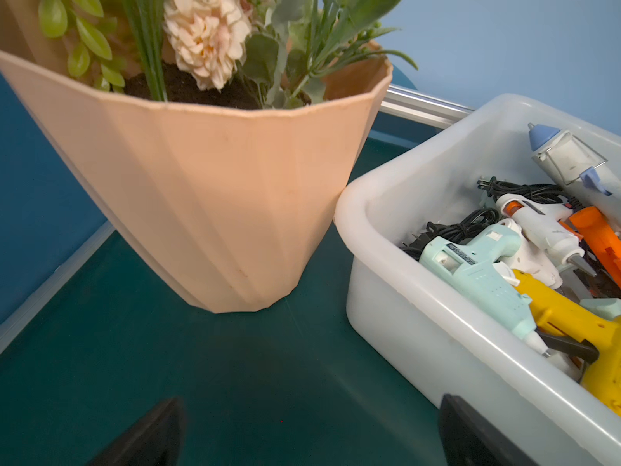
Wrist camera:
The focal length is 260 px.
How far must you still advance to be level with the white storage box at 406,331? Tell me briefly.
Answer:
Something like 2.9 inches.
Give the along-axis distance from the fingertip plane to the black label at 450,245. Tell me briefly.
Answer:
5.5 inches.
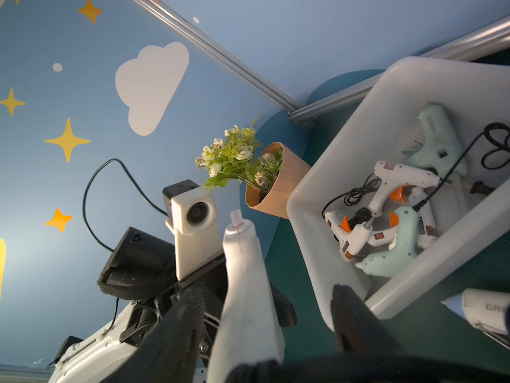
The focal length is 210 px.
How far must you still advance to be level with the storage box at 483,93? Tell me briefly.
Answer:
Something like 10.7 inches.
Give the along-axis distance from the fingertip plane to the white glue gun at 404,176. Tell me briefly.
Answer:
11.7 inches.
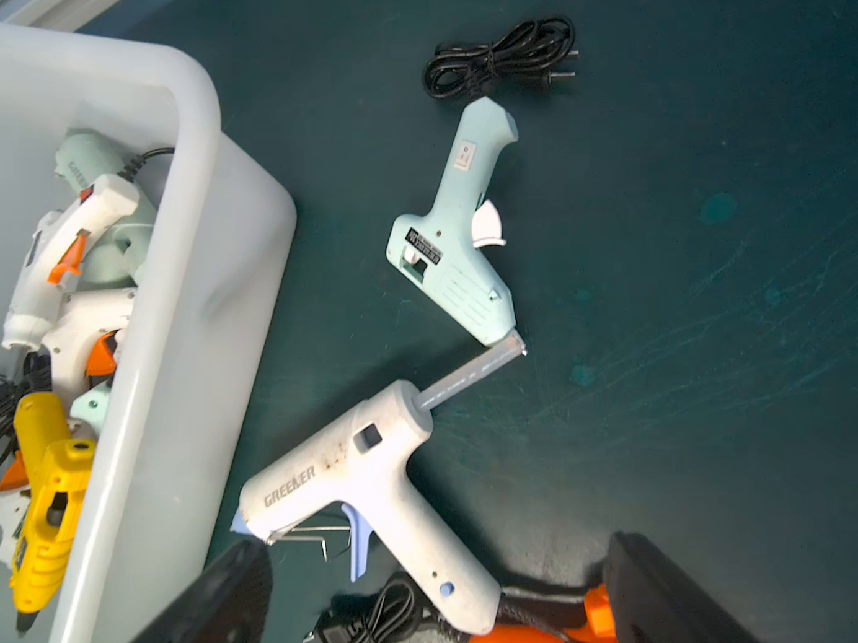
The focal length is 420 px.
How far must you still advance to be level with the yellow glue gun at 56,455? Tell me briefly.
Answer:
Something like 5.5 inches.
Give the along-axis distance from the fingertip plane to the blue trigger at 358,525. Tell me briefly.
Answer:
5.1 inches.
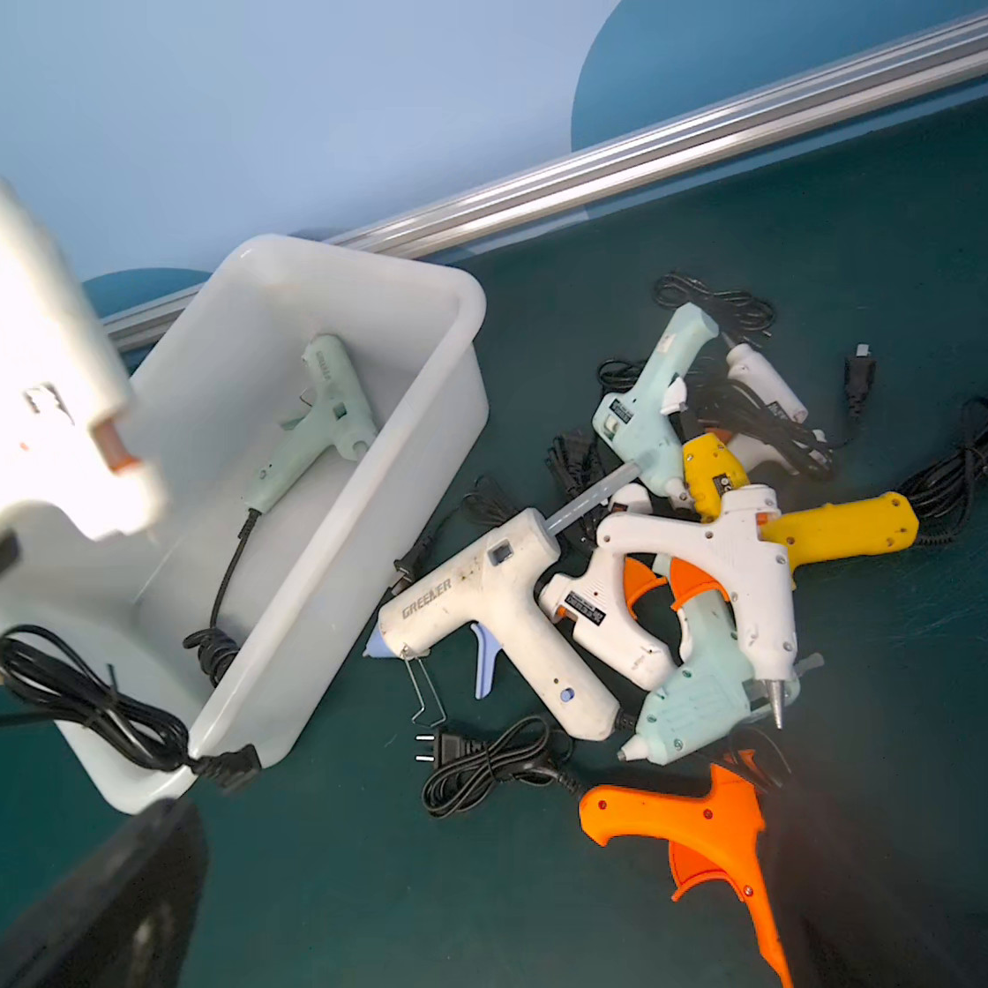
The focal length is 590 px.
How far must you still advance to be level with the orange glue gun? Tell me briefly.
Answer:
Something like 6.2 inches.
